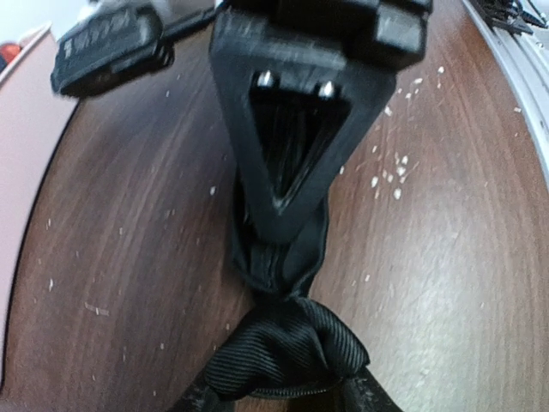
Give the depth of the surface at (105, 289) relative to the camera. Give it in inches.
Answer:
5.0 in.
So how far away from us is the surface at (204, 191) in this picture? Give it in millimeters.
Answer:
150 mm.
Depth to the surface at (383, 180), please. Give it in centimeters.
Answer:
14.2 cm.
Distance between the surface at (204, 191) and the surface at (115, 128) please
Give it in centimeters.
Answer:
11.0 cm.
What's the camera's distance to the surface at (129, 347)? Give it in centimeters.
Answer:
11.3 cm.
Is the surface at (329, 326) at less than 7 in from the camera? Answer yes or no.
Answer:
Yes.
